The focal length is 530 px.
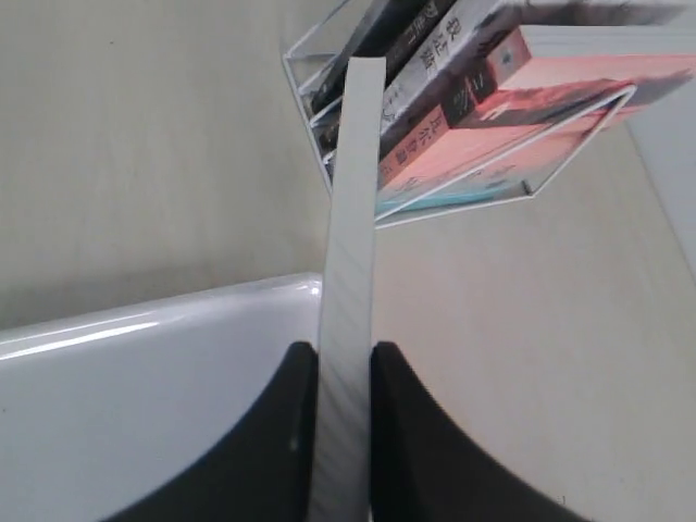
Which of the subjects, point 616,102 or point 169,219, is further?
point 169,219

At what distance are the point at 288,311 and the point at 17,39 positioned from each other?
10.35 inches

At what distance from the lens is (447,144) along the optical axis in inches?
12.04

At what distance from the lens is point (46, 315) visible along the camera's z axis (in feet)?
1.04

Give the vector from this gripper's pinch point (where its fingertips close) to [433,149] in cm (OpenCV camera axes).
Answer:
(5.1, -8.4, 19.1)

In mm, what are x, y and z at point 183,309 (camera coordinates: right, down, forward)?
(-103, 44, 340)

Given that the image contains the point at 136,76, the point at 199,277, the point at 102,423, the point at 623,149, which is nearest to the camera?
the point at 102,423

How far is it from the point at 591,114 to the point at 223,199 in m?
0.24

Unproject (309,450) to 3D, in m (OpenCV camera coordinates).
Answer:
(-0.006, 0.037, 0.095)

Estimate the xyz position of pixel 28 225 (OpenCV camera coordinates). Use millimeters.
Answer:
(-194, -8, 330)

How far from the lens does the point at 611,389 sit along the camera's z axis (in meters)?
0.44

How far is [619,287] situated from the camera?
0.49m

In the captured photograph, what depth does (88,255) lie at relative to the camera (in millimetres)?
336

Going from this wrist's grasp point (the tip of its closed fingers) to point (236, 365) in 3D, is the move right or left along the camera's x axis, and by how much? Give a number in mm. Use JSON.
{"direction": "left", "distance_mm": 69}

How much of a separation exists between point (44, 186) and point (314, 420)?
31.4 cm

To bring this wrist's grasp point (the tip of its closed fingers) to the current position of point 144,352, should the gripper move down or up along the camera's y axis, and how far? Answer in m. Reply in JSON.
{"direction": "down", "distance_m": 0.037}

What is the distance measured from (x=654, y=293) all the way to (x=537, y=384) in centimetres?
17.2

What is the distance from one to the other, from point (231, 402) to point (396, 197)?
17.6 cm

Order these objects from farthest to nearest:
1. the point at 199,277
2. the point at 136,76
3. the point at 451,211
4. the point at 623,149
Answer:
the point at 623,149, the point at 451,211, the point at 136,76, the point at 199,277

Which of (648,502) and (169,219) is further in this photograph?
(648,502)

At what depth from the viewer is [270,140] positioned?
0.41 metres

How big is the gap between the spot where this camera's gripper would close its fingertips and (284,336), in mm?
246

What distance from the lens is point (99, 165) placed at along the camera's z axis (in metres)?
0.36

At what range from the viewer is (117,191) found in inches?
14.06

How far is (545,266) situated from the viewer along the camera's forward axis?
0.47 metres

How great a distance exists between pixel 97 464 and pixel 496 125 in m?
0.29

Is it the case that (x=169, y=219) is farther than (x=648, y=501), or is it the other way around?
(x=648, y=501)
